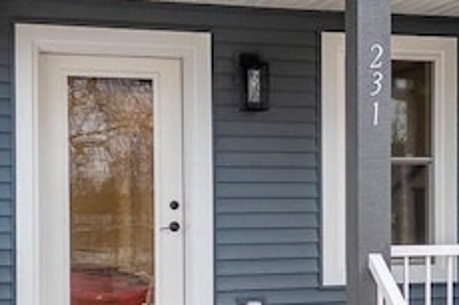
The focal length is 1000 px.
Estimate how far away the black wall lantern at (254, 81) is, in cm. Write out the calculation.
Opposite edges: (252, 52), (255, 112)
Actual size ≈ 33.4 cm
Size in pixels = √((255 − 252)² + (112 − 52)²) = 60 px
Distance = focal length × actual size / size in pixels = 1000 × 33.4 / 60 = 556.7 cm
